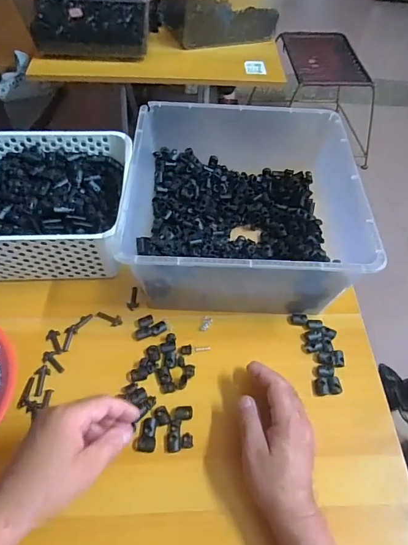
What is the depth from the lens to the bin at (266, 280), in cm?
55.6
